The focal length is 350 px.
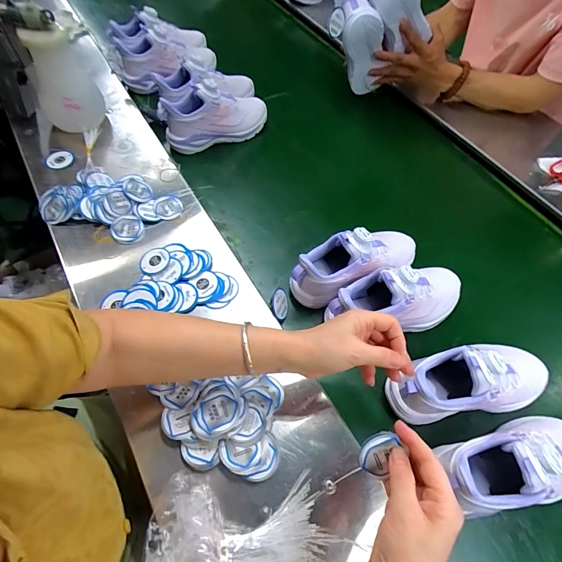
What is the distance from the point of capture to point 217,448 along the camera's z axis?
0.40 meters

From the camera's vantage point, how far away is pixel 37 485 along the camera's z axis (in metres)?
0.25

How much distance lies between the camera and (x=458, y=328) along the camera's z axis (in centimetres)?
56.3

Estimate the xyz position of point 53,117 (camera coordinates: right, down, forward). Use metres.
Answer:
(-0.419, -0.300, 0.637)

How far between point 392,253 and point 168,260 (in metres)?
0.34

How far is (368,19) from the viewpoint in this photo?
0.59m

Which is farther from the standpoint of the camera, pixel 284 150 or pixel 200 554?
pixel 284 150

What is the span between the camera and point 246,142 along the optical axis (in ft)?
2.31

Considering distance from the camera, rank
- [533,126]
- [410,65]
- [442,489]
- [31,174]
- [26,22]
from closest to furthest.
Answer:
[442,489], [26,22], [31,174], [410,65], [533,126]

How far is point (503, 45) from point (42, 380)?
3.286 feet

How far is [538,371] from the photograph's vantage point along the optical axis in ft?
1.55

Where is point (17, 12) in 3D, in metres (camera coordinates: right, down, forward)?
(-0.381, -0.389, 0.502)

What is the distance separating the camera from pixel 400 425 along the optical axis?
34.1 centimetres

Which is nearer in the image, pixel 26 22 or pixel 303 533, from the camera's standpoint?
pixel 303 533

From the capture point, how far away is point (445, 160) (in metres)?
0.70

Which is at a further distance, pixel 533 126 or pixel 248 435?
pixel 533 126

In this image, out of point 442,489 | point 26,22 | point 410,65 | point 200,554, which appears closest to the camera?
point 442,489

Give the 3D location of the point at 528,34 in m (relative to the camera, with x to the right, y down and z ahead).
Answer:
(0.501, -0.498, 0.701)

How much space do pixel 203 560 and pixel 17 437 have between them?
0.692 feet

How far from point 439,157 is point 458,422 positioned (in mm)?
509

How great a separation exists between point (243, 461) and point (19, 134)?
678 millimetres

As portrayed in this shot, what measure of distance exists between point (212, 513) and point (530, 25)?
1.00 metres

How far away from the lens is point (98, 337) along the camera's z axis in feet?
1.08
